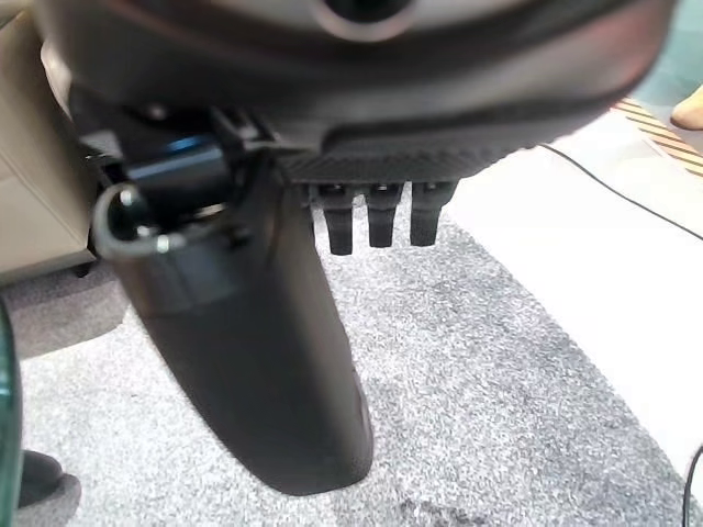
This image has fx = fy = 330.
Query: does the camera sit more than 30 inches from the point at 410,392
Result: No.
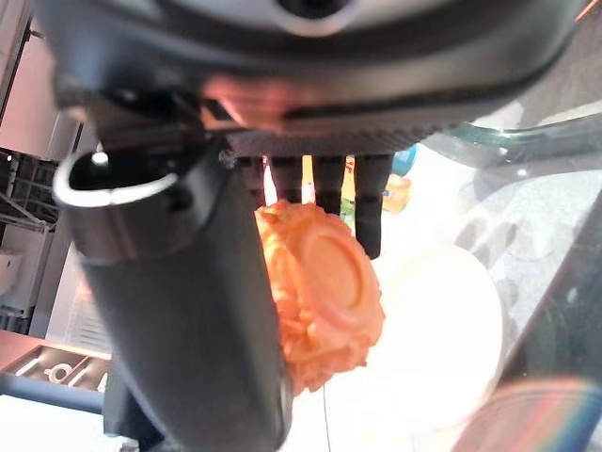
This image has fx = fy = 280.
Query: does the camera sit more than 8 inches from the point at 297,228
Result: No.
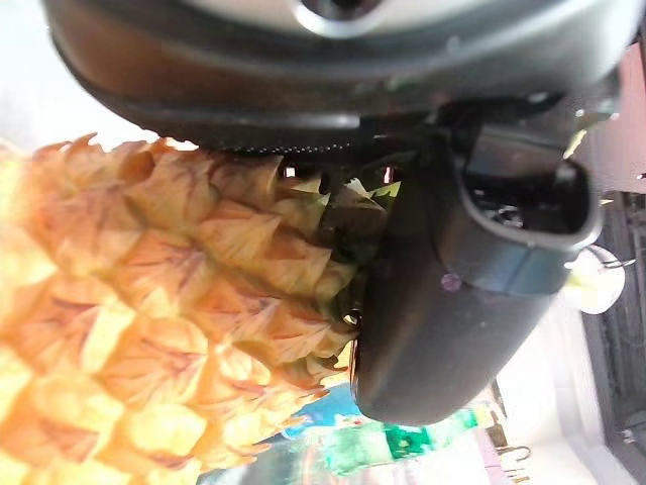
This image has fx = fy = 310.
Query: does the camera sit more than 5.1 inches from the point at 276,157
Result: No.
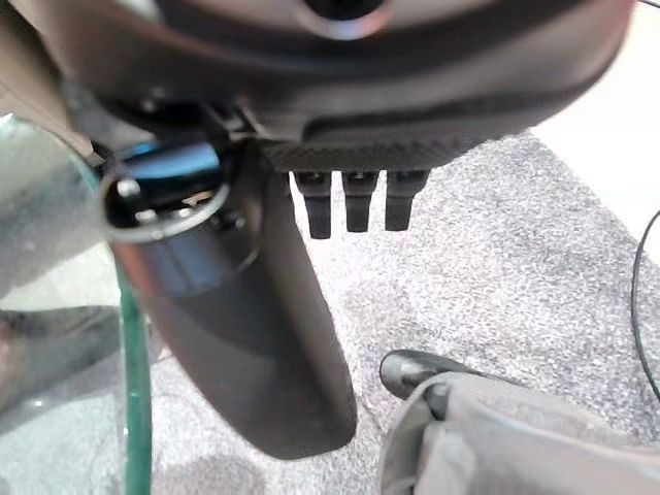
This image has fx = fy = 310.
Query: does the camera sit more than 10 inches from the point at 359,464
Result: Yes.
